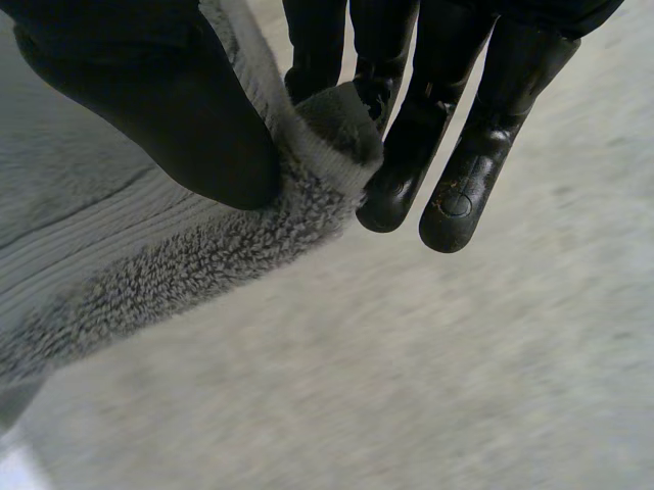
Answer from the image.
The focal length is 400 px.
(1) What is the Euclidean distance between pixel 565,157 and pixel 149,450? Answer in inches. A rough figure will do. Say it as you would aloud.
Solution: twenty-five inches
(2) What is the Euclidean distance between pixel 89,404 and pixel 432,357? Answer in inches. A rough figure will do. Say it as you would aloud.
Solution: eighteen inches
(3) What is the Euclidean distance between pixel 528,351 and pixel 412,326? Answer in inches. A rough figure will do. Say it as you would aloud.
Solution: six inches
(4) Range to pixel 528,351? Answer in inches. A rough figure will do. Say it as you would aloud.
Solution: twenty inches
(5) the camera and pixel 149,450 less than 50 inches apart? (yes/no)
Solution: yes
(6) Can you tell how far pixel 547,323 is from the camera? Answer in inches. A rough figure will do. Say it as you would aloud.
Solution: twenty inches
